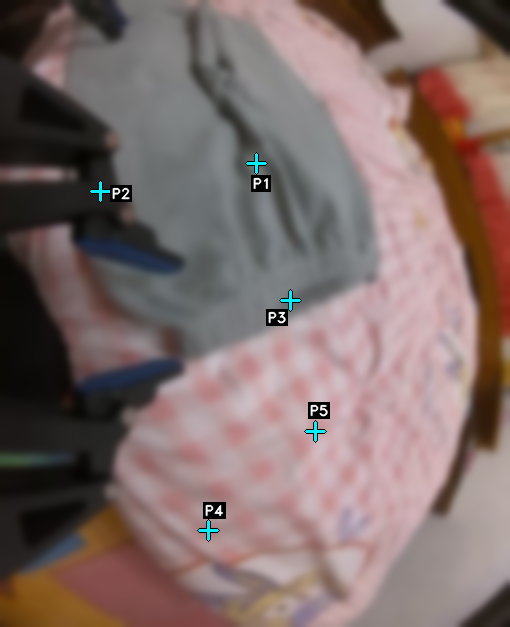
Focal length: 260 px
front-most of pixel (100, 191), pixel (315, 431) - pixel (100, 191)
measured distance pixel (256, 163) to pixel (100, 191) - 7 inches
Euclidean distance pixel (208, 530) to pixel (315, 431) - 5 inches
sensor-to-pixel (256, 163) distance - 8 inches
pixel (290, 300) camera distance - 7 inches
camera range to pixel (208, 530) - 6 inches
